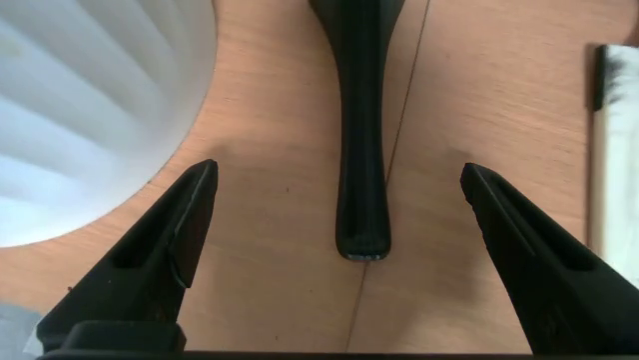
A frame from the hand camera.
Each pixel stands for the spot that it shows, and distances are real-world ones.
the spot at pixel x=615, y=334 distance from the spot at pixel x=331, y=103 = 5.3 inches
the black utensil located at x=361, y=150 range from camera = 5.8 inches
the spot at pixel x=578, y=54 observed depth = 6.6 inches
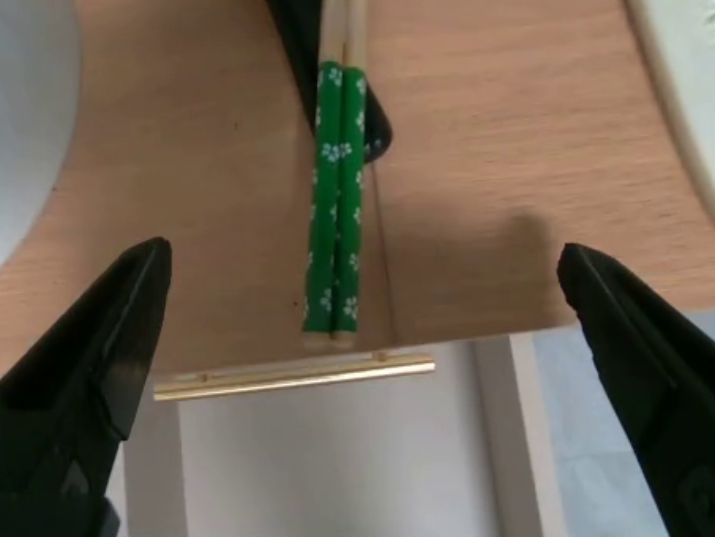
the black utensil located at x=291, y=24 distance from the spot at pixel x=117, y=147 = 2.9 inches
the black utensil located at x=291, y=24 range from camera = 6.8 inches
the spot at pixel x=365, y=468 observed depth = 21.4 inches
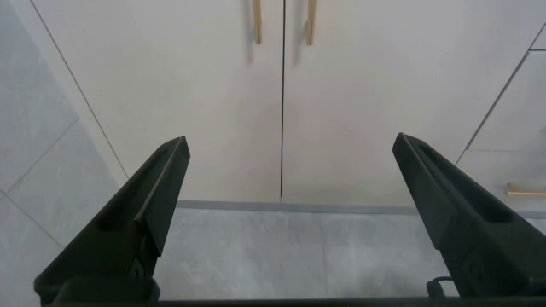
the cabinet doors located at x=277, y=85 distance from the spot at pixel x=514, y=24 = 15.5 inches
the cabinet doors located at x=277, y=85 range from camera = 20.7 inches
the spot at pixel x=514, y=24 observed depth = 17.1 inches
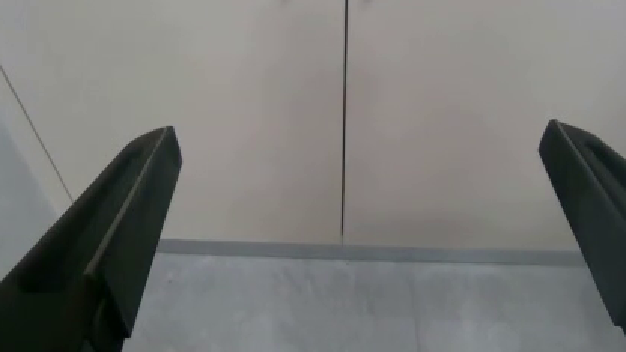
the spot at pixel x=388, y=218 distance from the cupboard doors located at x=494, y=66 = 11.1 inches
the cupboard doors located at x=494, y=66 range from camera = 21.1 inches
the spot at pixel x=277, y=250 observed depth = 34.1 inches
